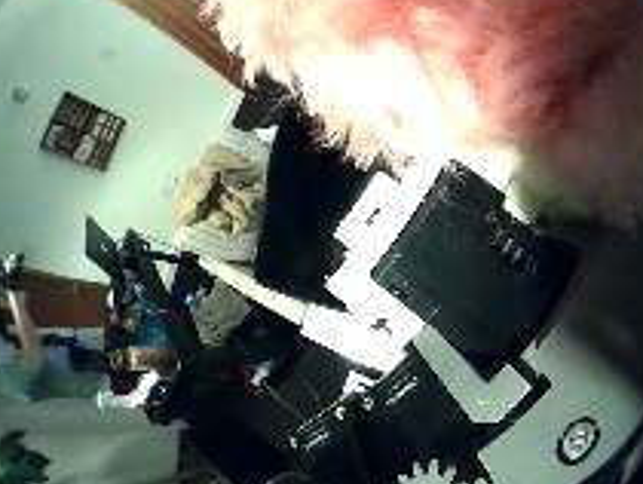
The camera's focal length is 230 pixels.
Input: Does the spot at pixel x=130, y=50 lie farther from the camera than the spot at pixel x=231, y=96? Answer yes or no.
Output: no
Input: Does the spot at pixel x=261, y=369 lie farther from the camera than the spot at pixel x=99, y=173? Answer yes or no.
Output: no
Input: Does the spot at pixel x=228, y=268 lie farther from the camera than the spot at pixel x=212, y=301? Answer yes or no.
Output: no
Input: What's the camera's distance to the spot at pixel x=176, y=329 in m? Round it.
Output: 0.7 meters
